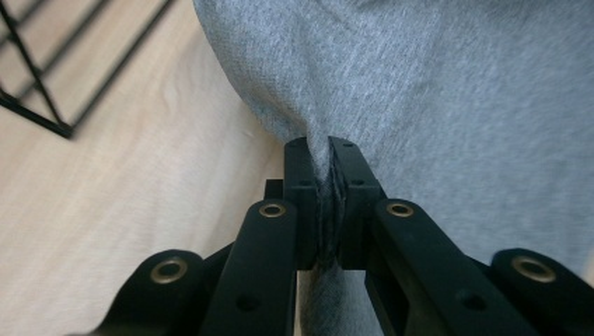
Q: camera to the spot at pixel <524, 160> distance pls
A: 14.4 centimeters.
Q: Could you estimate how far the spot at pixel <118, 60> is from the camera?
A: 16.2 centimeters.
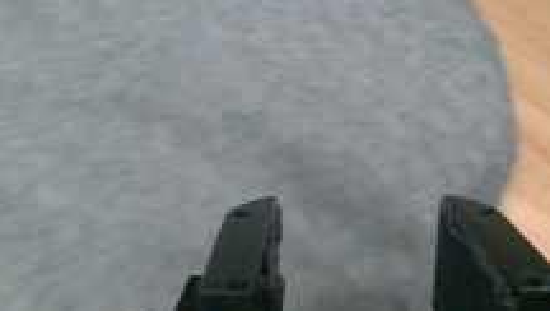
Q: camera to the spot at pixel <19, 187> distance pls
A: 14.2 centimeters.
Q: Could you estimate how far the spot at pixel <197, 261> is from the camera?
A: 12.9 centimeters.
